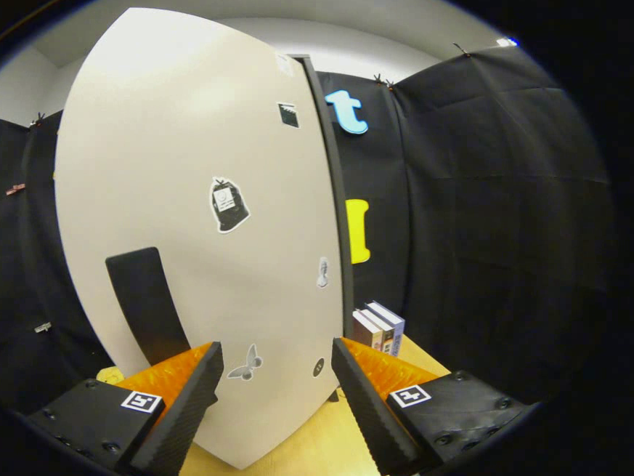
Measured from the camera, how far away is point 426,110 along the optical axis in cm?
86.2

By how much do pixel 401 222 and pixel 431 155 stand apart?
0.40 m

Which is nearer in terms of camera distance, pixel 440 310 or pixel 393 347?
pixel 393 347

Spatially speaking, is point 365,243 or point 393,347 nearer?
point 393,347

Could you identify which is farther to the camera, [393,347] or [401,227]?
[401,227]

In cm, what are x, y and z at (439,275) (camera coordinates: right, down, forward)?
(58.6, 19.5, 101.3)

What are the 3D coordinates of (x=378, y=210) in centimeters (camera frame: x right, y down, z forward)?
(28.2, -14.4, 106.1)

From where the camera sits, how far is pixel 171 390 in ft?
0.23

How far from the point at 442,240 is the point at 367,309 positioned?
1.836 ft

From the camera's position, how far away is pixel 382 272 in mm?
1118

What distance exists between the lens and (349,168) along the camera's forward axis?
99.6 centimetres

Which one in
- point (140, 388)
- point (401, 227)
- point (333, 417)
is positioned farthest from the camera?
point (401, 227)

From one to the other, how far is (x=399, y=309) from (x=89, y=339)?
1.51m

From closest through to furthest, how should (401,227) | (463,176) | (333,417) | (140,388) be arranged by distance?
(140,388) < (333,417) < (463,176) < (401,227)

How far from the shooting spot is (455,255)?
0.92 meters

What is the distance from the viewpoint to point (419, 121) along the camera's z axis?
0.93 meters

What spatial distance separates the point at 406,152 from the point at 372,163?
0.22 m

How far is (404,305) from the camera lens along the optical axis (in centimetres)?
120.2

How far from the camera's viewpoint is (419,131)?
955mm

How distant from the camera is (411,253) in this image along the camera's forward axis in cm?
113.6

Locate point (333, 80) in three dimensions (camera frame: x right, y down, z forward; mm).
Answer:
(128, -888, 930)

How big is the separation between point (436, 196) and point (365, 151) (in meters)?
0.40

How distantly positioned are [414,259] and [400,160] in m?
0.55
